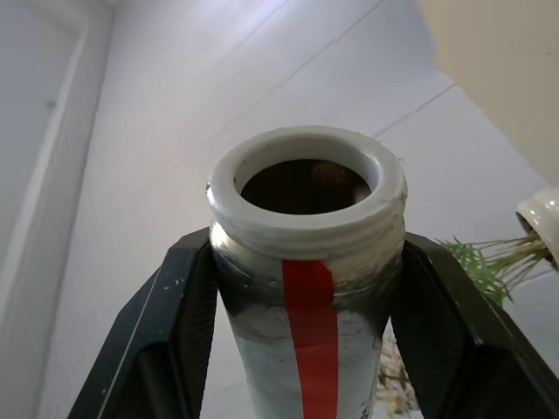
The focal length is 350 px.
Compute the depth of the spot at pixel <389, 178> in camera coordinates. [cm]
Somewhere near 6.8 cm.
How far is the spot at pixel <173, 250> from me, looking through this camera? [cm]
Roughly 7.8 cm.
Looking at this photo, what's the depth of the spot at pixel <157, 312>? [cm]
It's 6.3 cm away.
Please estimate how far the spot at pixel <203, 270> lies from the spot at pixel <250, 300>. [cm]
roughly 1.2 cm
What distance is there between the spot at pixel <173, 250> and the spot at pixel <389, 178>? [cm]
The distance is about 4.9 cm.
Distance of the spot at pixel <310, 175> from camera < 5.5 cm? True or false?
False
